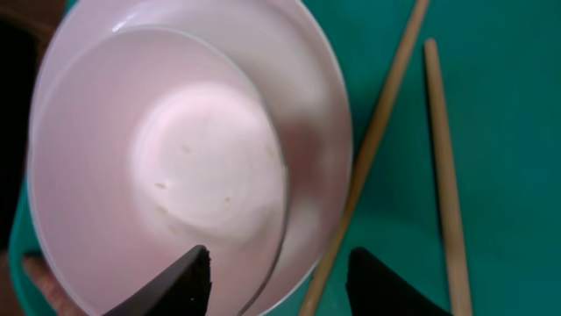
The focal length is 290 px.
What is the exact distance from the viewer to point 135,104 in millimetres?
155

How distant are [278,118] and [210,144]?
41mm

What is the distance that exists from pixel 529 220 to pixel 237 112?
14.0cm

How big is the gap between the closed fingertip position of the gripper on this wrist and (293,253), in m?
0.048

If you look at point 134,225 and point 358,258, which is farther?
point 134,225

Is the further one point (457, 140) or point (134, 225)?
point (134, 225)

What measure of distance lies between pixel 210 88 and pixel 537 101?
0.150 metres

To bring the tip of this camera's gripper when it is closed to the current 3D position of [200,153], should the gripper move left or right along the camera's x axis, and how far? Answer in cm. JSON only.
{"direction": "left", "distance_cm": 4.2}

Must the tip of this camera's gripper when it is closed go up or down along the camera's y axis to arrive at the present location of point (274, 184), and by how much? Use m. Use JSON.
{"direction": "up", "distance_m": 0.021}

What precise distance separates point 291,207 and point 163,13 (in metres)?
0.126

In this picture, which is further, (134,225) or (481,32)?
(134,225)

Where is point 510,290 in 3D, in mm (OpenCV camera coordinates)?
(101, 58, 122)

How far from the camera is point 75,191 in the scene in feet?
0.470

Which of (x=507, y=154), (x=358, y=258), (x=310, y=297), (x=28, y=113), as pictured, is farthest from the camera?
(x=28, y=113)

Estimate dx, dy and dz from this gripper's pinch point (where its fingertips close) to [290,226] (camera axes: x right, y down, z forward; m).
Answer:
(0.006, -0.001, 0.046)

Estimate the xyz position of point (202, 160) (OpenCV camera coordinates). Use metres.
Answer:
(-0.042, 0.002, 0.156)

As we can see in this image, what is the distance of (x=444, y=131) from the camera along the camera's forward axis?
125 mm

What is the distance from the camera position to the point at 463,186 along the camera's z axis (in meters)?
0.126

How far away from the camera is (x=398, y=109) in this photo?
133 millimetres

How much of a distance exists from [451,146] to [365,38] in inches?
2.53

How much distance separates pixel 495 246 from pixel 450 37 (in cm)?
9.4

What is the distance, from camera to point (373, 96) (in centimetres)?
13.6

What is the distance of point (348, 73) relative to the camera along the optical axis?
5.49 inches

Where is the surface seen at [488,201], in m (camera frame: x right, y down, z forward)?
(0.092, 0.020, 0.123)

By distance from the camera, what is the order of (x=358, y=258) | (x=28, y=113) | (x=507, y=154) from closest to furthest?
(x=358, y=258), (x=507, y=154), (x=28, y=113)

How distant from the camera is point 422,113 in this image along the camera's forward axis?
0.426ft

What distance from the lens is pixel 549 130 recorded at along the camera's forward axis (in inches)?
4.58
